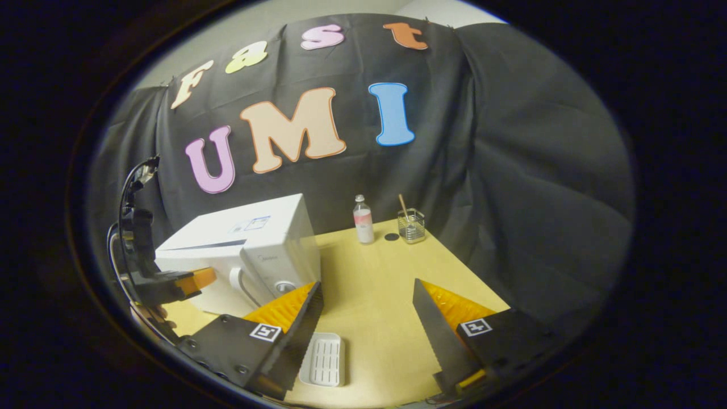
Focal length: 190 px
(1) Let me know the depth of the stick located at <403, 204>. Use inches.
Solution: 25.9 inches from the camera.
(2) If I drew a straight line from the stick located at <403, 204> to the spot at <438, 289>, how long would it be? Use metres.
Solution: 0.561 metres
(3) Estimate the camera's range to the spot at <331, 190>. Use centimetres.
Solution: The spot at <331, 190> sits about 69.6 centimetres away.
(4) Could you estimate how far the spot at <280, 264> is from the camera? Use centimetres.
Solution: About 27.3 centimetres from the camera.
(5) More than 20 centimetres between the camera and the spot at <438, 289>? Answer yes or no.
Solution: no
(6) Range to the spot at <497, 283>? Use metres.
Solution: Looks like 0.721 metres.
